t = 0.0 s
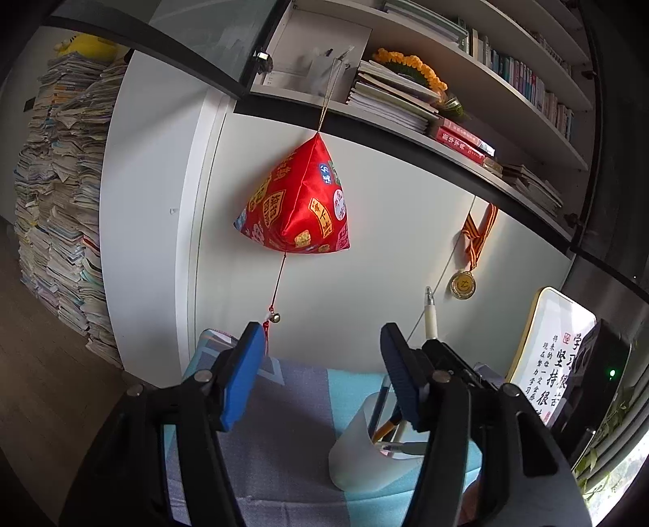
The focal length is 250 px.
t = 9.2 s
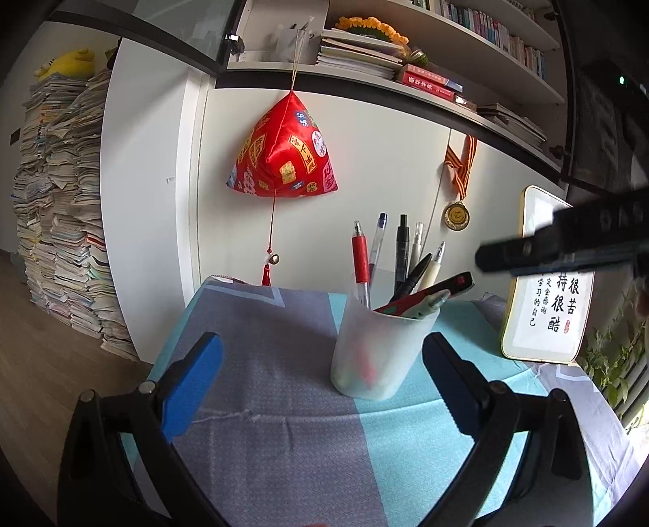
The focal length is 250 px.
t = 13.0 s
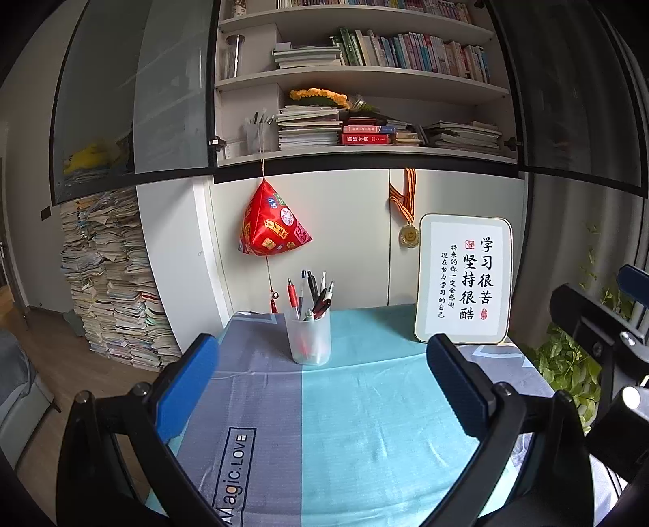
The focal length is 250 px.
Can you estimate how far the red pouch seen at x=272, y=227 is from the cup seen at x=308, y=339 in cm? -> About 29.8 centimetres, straight-line.
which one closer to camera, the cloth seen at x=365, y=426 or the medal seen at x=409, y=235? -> The cloth is nearer the lens.
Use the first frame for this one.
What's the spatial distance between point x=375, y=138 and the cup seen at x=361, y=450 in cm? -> Close to 46.8 centimetres.
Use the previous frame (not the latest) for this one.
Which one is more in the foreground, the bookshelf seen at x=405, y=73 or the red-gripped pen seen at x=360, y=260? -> The red-gripped pen is the nearer one.
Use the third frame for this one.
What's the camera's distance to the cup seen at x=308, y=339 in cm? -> It's roughly 37.1 centimetres from the lens.
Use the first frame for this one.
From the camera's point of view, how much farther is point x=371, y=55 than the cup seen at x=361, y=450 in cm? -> 32.6 centimetres farther.
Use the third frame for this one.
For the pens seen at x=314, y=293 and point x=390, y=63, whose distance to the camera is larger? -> Point x=390, y=63 is more distant.
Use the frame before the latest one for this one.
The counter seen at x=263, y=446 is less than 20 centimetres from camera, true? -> yes
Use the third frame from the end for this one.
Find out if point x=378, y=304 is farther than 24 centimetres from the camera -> yes
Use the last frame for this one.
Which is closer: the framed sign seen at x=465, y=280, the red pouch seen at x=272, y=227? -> The framed sign is nearer.
